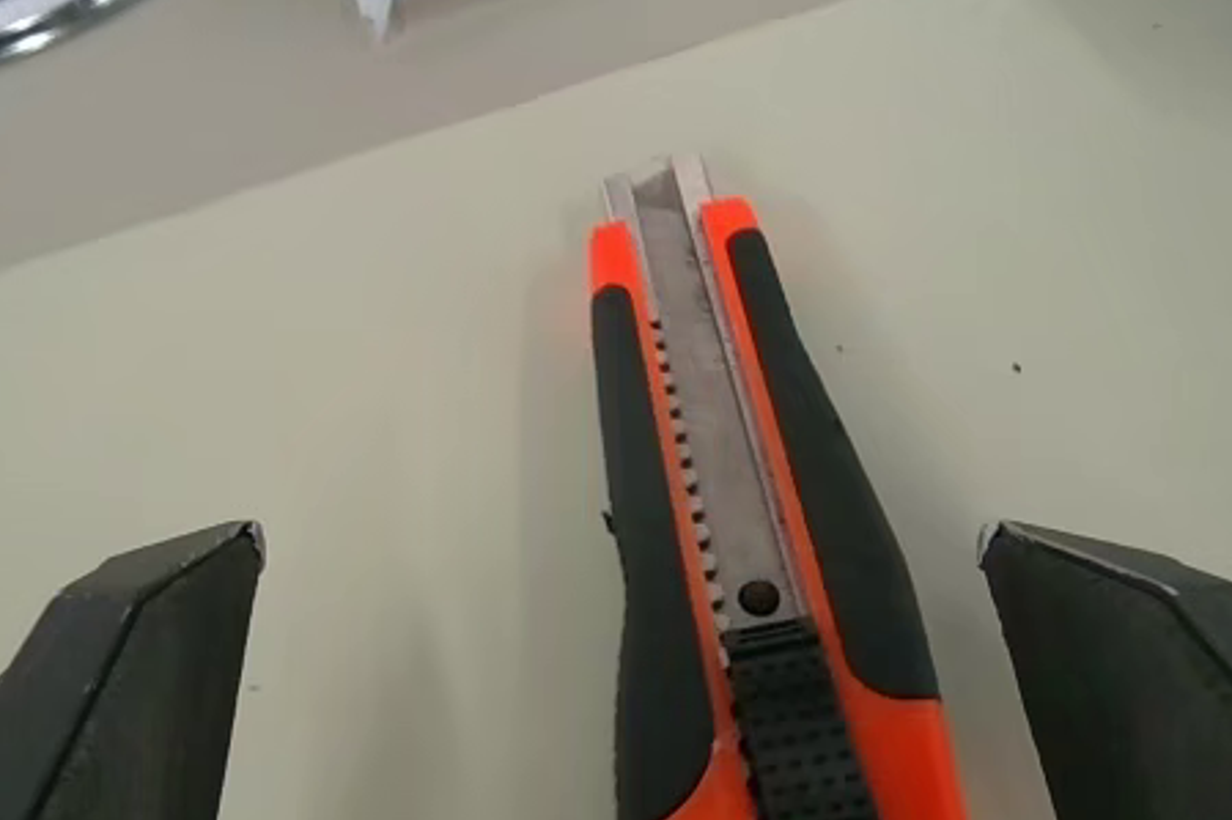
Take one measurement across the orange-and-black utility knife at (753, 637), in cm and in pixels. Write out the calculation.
Real size ≈ 3.5 cm
Opposite edges: (621, 648), (919, 625)
Size in the image = √((919 - 621)² + (648 - 625)²) = 299 px
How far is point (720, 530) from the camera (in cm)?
14.4
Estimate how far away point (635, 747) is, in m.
0.13
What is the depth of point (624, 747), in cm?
12.7
